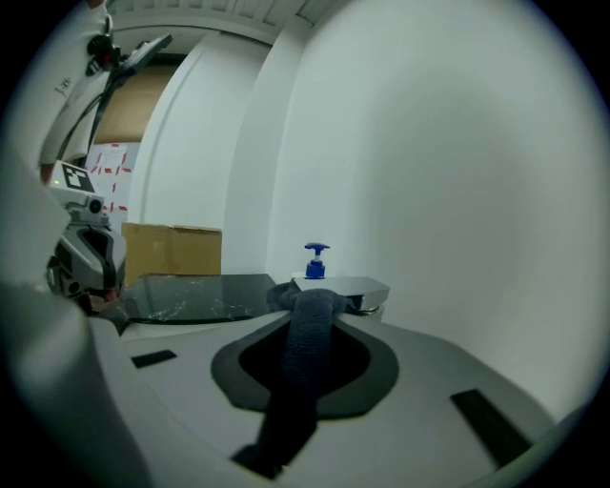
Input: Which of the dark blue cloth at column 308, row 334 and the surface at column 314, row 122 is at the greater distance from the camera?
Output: The surface at column 314, row 122 is more distant.
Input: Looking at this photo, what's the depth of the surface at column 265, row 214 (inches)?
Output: 24.3 inches from the camera.
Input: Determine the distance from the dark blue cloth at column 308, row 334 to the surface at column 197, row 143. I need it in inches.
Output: Just about 43.5 inches.
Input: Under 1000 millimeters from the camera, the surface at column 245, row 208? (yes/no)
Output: yes
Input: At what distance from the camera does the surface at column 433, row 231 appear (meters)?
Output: The camera is 0.139 meters from the surface at column 433, row 231.
